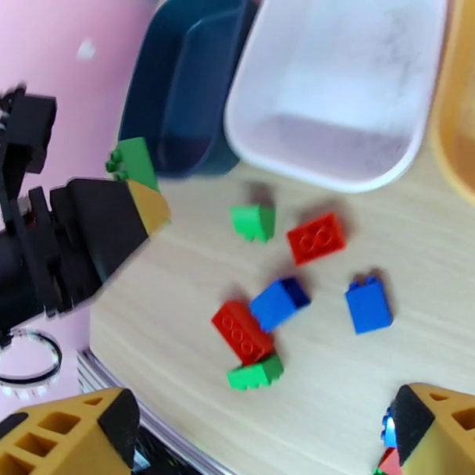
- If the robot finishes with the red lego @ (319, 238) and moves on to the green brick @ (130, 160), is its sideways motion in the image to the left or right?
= left
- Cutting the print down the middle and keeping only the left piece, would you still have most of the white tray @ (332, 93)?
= no
